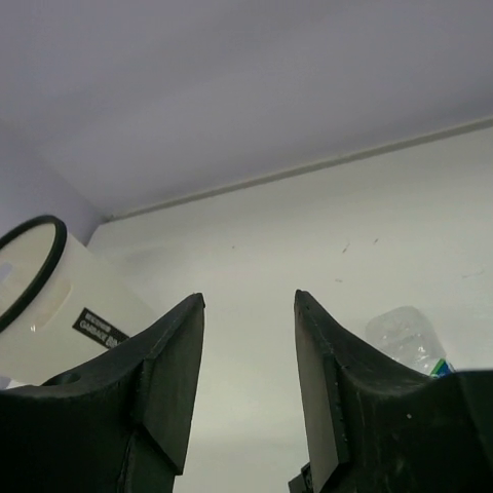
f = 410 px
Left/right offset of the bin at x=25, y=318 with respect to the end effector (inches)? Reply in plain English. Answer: Relative to the jaws, the side-to-side position of the bin at x=25, y=318 is 9.3 inches left.
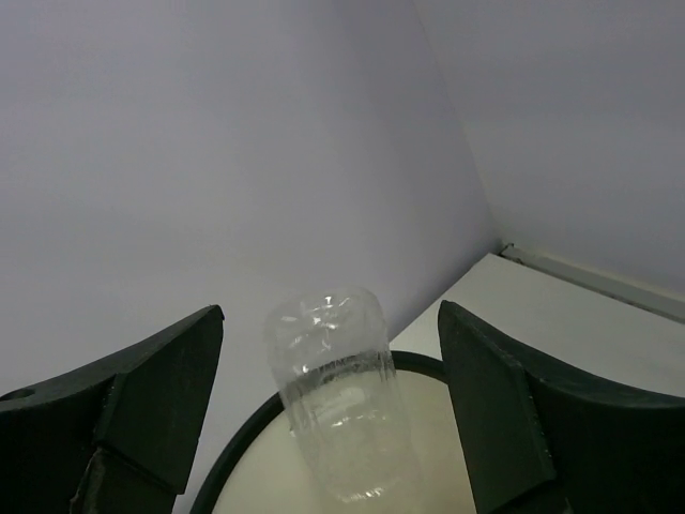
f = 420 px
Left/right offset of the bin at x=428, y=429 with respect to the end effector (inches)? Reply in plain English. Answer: Relative to the jaws, the side-to-side position of the bin at x=428, y=429 is 2.1 inches right.
